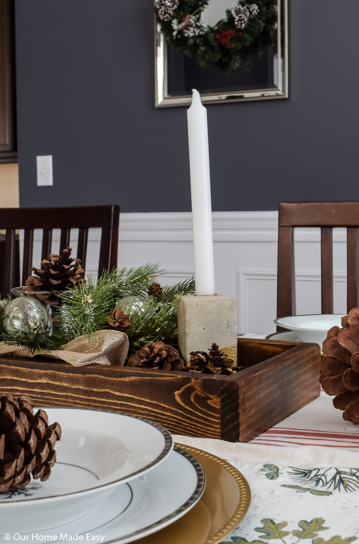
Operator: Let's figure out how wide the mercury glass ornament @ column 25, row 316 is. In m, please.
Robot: around 0.05 m
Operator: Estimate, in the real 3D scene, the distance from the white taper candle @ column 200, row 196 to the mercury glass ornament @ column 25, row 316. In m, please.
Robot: around 0.26 m
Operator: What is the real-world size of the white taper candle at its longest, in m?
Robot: around 0.25 m
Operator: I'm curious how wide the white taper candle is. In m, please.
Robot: around 0.02 m
